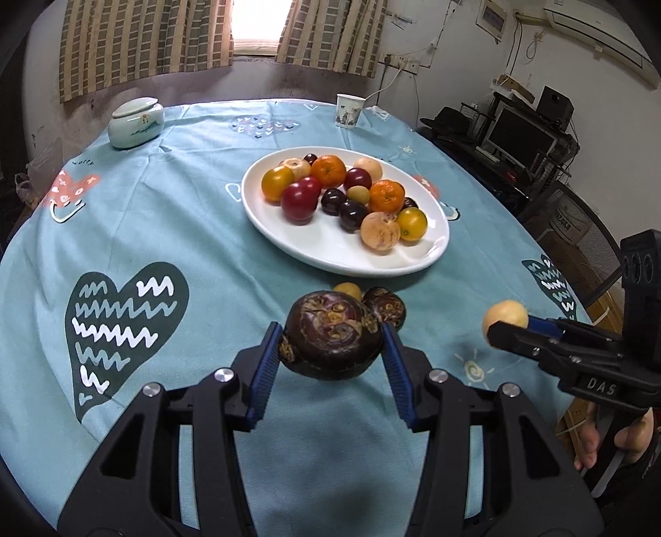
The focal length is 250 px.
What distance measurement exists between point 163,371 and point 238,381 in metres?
0.124

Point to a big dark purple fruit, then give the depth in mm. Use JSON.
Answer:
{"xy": [334, 335], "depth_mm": 103}

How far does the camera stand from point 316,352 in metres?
0.100

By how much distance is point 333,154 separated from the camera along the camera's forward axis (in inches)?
14.81

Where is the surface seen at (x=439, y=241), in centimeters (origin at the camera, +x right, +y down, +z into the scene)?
(12.8, -2.4, 27.6)

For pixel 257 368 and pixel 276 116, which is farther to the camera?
pixel 276 116

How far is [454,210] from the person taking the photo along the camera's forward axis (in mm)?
390

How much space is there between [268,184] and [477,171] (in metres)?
1.129

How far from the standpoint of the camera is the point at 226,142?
1.343 feet

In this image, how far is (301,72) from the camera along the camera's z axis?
0.945 m

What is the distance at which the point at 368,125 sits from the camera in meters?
0.622

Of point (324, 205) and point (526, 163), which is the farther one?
point (526, 163)

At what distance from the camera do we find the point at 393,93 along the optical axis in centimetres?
113.2

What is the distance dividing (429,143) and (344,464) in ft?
2.181

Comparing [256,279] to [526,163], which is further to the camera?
[526,163]

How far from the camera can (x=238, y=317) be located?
0.636 ft

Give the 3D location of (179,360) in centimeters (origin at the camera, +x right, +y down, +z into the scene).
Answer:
(-11.3, 7.4, 15.6)

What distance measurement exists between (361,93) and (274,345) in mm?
1362

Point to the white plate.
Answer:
(331, 252)
